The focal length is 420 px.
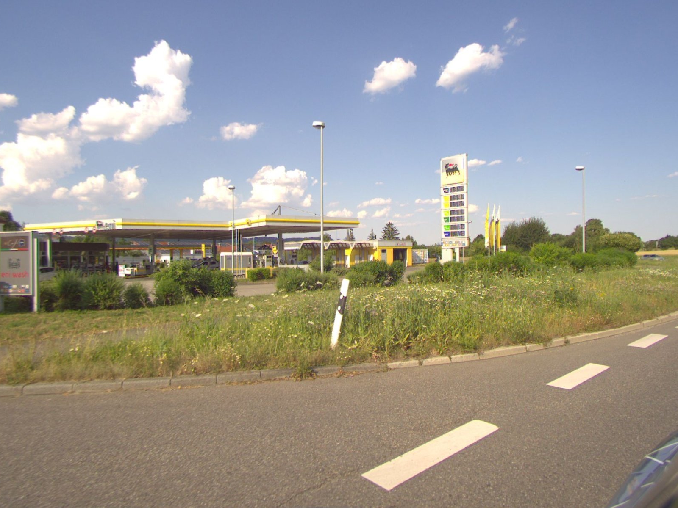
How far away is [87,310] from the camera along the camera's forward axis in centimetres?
1120

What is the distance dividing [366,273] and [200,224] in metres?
29.6

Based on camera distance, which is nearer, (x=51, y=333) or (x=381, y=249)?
(x=51, y=333)

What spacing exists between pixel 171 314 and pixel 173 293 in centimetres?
350

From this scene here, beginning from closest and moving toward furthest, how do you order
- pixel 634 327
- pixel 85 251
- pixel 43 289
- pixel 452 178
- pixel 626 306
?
pixel 634 327 < pixel 626 306 < pixel 43 289 < pixel 452 178 < pixel 85 251

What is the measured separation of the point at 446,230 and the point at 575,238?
5999 centimetres

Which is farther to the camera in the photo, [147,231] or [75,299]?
[147,231]

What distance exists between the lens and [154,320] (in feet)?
28.9

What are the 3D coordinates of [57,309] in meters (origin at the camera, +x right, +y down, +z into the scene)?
(-7.77, 1.47, 11.31)

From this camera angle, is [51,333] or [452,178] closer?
[51,333]

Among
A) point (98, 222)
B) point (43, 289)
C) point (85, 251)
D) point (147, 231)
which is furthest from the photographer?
point (85, 251)

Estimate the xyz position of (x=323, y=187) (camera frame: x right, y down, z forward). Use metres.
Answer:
(-0.76, -3.03, 19.82)

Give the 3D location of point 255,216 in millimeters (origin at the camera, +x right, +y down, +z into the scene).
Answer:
(-8187, -3581, 40594)

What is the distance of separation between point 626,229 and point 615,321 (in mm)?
55611

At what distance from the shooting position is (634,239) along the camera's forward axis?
52660 millimetres

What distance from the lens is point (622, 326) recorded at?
8213 mm

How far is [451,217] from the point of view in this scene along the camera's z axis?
78.0 feet

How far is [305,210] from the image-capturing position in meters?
46.4

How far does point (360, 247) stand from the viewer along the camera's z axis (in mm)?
71440

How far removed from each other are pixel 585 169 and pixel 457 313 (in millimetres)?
31179

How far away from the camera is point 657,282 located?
1470 cm

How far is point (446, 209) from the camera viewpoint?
2402cm

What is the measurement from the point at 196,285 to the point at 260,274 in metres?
22.8
